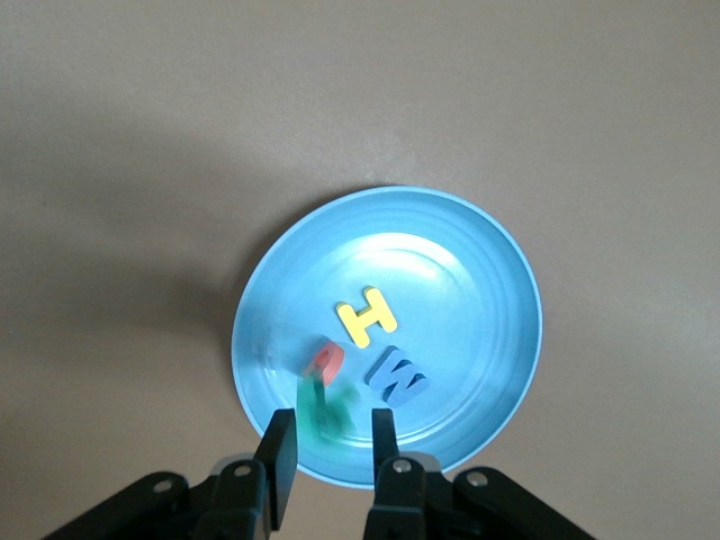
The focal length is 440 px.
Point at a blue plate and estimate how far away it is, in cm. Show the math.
Location: (473, 282)
Endpoints: (232, 370), (539, 299)
Size in the image = √((539 - 232)² + (370 - 299)²) = 315 px
Physical size ≈ 19.5 cm
Depth = focal length × physical size / size in the image = 440 × 19.5 / 315 = 27.2 cm
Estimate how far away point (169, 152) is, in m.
0.243
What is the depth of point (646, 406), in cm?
34.9
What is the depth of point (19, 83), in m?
0.223
